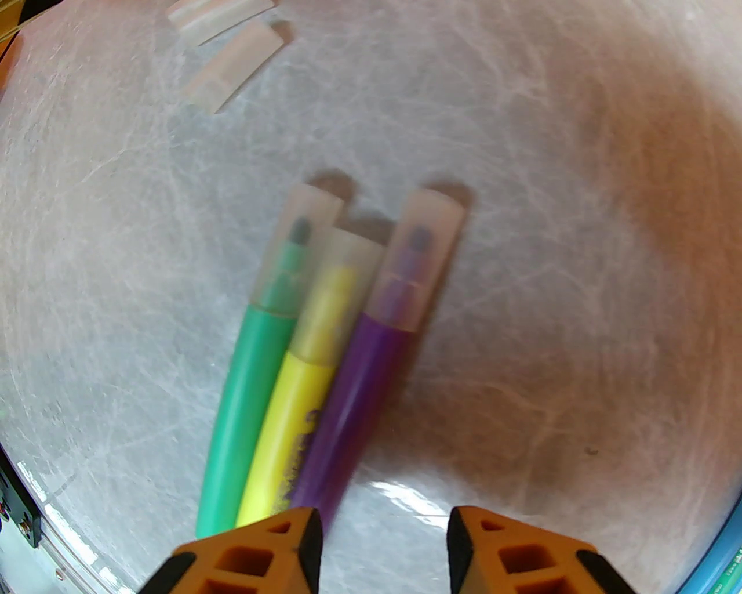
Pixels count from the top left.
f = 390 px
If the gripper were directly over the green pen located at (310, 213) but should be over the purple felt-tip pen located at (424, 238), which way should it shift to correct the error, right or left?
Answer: Right.
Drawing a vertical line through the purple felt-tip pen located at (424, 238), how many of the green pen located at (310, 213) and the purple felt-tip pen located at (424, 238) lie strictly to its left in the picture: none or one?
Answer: One.
